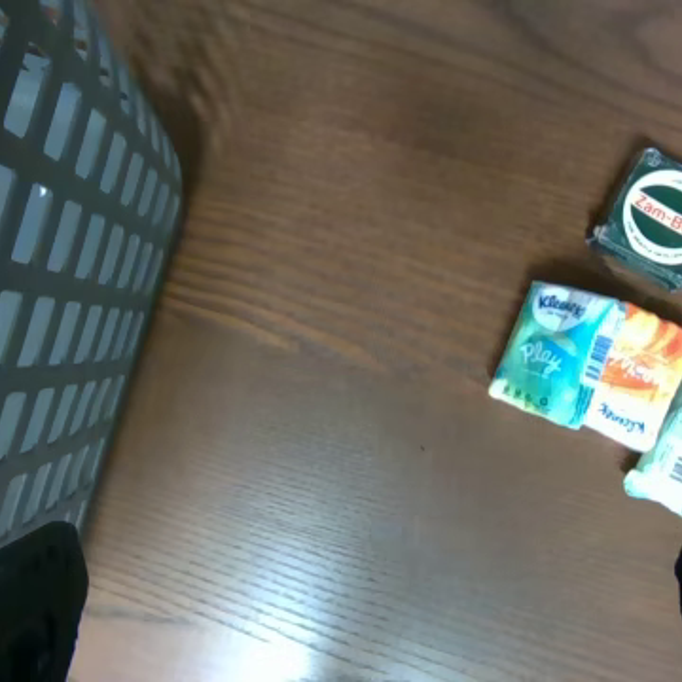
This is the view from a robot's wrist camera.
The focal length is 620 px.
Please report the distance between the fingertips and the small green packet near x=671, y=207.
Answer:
0.33 meters
